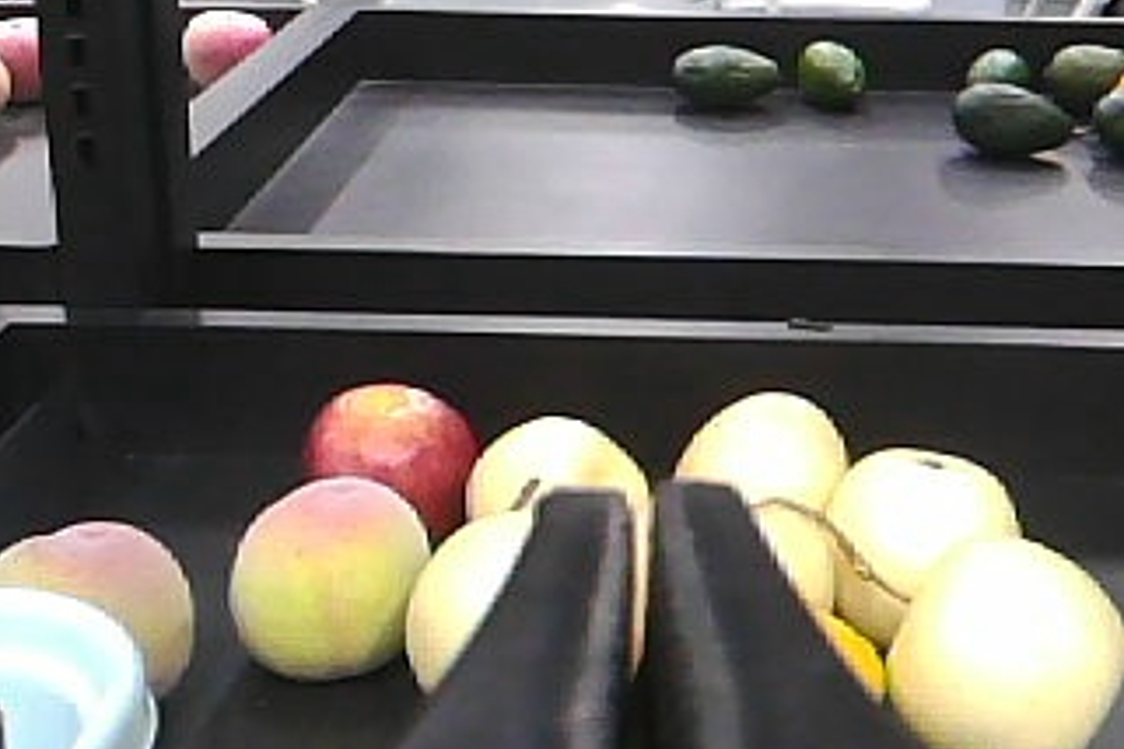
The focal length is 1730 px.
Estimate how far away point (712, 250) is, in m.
0.948
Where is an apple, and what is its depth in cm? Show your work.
Position in the image: (103, 565)
Edges: (30, 538), (194, 640)
Size in the image = sqrt((194 - 30)^2 + (640 - 538)^2) = 193 px
Real size: about 7.1 cm
Distance = focal length * real size / size in the image = 1730 * 7.1 / 193 = 63.6 cm
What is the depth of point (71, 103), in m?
0.859
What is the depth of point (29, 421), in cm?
82.6
